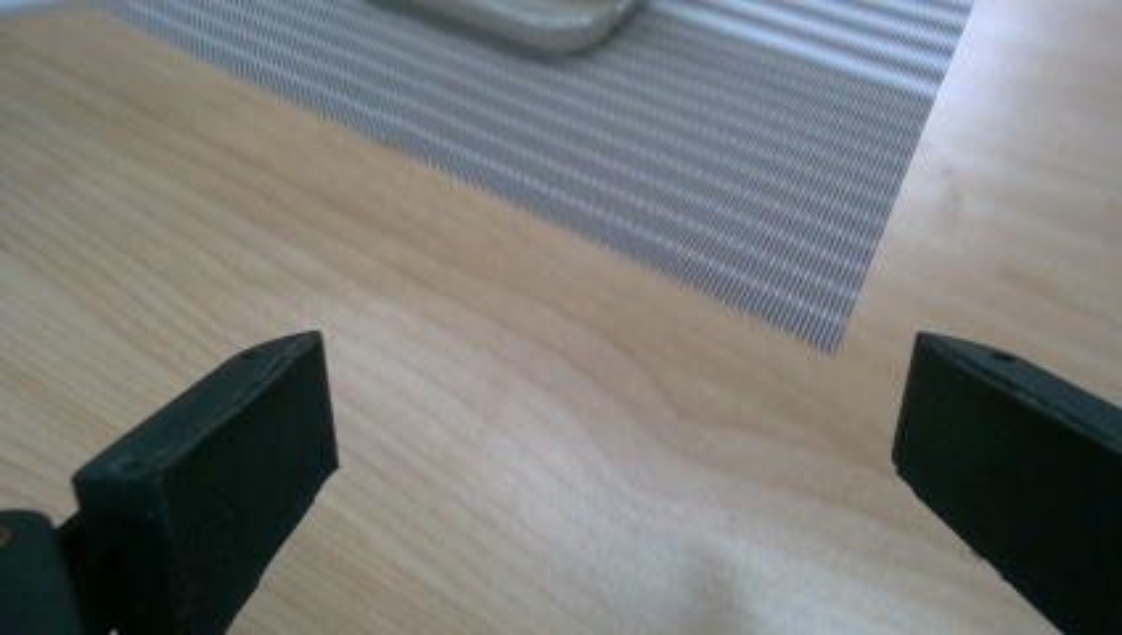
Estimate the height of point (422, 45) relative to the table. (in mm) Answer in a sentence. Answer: Point (422, 45) is 0 mm above the table.
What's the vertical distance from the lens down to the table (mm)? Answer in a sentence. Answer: The camera is 154 mm above the table.
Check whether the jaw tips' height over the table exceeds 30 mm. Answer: yes
